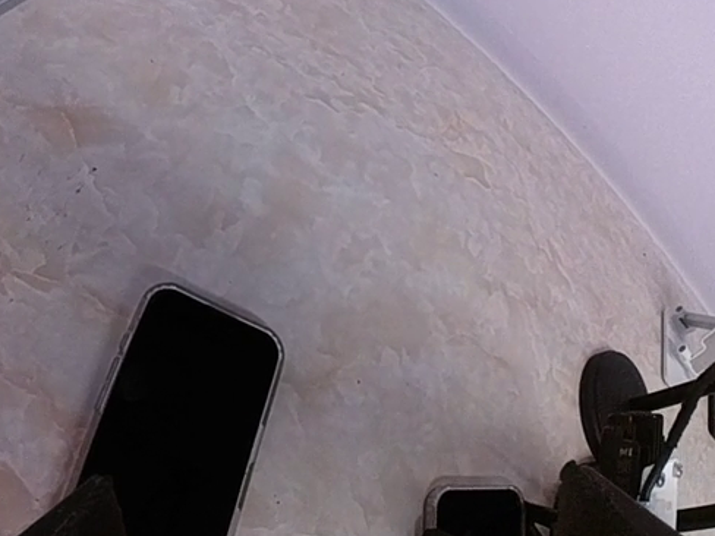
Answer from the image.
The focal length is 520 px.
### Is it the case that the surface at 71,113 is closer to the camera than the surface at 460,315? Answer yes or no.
yes

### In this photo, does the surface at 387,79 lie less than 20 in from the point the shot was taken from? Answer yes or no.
yes

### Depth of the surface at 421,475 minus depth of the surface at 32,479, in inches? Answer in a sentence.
The difference in camera distance, the surface at 421,475 minus the surface at 32,479, is 4.4 in.

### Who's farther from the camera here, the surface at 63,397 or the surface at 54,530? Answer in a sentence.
Of the pair the surface at 63,397 and the surface at 54,530, the one farther out is the surface at 63,397.

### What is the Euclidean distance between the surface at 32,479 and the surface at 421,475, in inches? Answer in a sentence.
The segment joining the surface at 32,479 and the surface at 421,475 has a length of 8.2 in.

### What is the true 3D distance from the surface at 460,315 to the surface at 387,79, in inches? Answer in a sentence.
Measured point to point, the surface at 460,315 and the surface at 387,79 are 8.0 in apart.

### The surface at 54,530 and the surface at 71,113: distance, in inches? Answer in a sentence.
The straight-line distance between the surface at 54,530 and the surface at 71,113 is 9.5 in.

